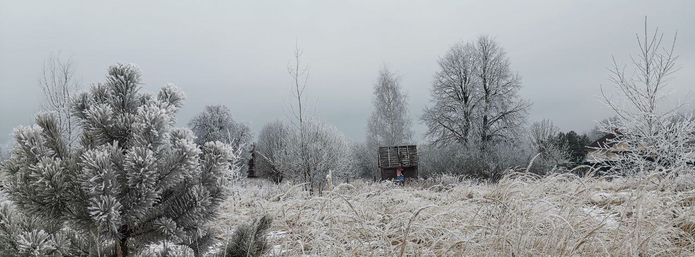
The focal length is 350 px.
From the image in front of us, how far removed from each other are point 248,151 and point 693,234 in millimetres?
24691

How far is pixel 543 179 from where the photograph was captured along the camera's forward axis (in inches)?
147

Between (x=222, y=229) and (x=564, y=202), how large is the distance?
242 centimetres

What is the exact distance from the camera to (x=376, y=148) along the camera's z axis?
23.0m

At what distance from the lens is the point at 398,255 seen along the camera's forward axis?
75.7 inches

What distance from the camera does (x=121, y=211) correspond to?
1057 millimetres

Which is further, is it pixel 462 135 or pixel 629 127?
pixel 462 135

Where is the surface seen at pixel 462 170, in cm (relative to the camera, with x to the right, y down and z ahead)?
(507, 185, 1550)

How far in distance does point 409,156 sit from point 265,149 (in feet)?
52.7

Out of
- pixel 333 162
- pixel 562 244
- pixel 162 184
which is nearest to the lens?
pixel 162 184

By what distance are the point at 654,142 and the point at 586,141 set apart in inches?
777

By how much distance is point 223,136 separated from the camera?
2222 centimetres

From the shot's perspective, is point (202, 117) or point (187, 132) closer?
point (187, 132)

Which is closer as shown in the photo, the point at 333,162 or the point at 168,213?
the point at 168,213

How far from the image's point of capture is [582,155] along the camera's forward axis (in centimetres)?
2366

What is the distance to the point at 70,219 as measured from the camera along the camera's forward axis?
3.47ft

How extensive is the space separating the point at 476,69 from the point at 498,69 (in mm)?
1043

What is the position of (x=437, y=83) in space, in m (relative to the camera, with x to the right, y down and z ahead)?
(4.68, -2.35, 18.28)

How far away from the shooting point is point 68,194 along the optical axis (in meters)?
1.05

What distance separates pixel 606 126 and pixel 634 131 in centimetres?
91

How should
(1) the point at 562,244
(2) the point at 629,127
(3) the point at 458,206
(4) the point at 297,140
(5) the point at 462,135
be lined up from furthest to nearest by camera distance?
(5) the point at 462,135, (4) the point at 297,140, (2) the point at 629,127, (3) the point at 458,206, (1) the point at 562,244

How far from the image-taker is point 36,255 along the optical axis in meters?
0.99

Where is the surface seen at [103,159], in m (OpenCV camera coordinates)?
(-0.68, 0.09, 0.99)
